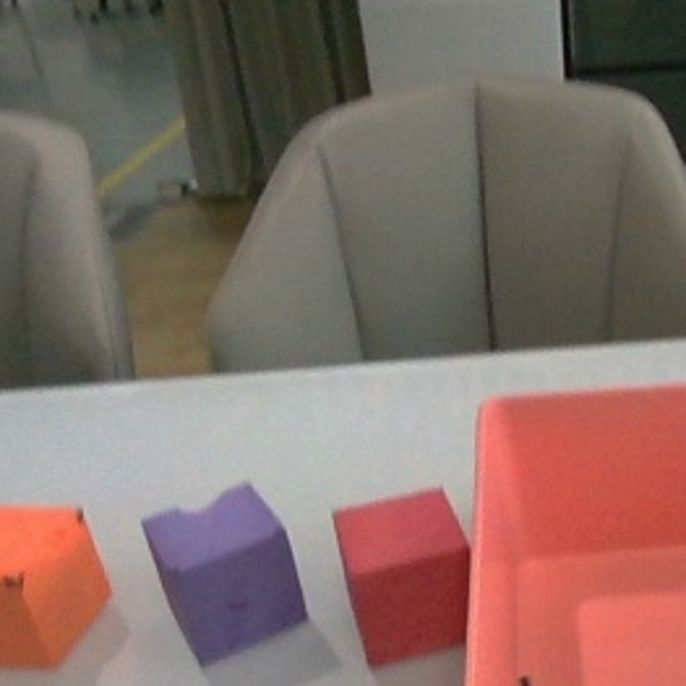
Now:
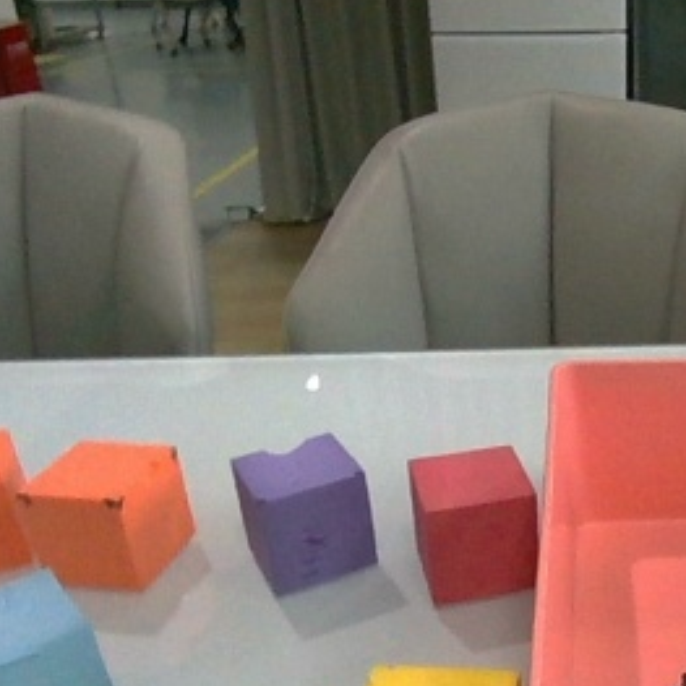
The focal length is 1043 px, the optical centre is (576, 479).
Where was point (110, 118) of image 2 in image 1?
[6, 123]
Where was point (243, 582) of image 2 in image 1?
[166, 649]
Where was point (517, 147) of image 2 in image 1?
[443, 136]
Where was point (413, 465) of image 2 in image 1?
[338, 517]
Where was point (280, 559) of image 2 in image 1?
[201, 626]
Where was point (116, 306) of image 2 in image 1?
[26, 326]
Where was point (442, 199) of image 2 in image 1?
[366, 195]
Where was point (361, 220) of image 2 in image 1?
[281, 223]
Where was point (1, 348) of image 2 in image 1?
out of view
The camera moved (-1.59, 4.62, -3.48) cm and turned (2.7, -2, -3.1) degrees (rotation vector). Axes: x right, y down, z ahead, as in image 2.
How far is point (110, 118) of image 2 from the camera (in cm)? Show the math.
Same point in image 1: (6, 123)
Lens distortion: small
With the camera's turn undone = (6, 123) rotated by (-2.7, 2, 3.1) degrees = (79, 155)
Shift in y = 155 - 118 = 37 px
Pixels from centre = 155 - 479 = -324 px
Depth = (focal length * move down - pixels from centre * move ahead) / shift = (1043 * 4.62 - (-324) * (-3.48)) / 37 = (4818.66 - 1127.52) / 37 = 3691.14 / 37 = 99.8 cm
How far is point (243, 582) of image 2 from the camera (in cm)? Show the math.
Same point in image 1: (166, 649)
Lens distortion: small
With the camera's turn undone = (166, 649) rotated by (-2.7, 2, 3.1) degrees = (194, 676)
Shift in y = 676 - 582 = 94 px
Pixels from centre = 676 - 479 = 197 px
Depth = (focal length * move down - pixels from centre * move ahead) / shift = (1043 * 4.62 - 197 * (-3.48)) / 94 = (4818.66 - (-685.56)) / 94 = 5504.22 / 94 = 58.6 cm
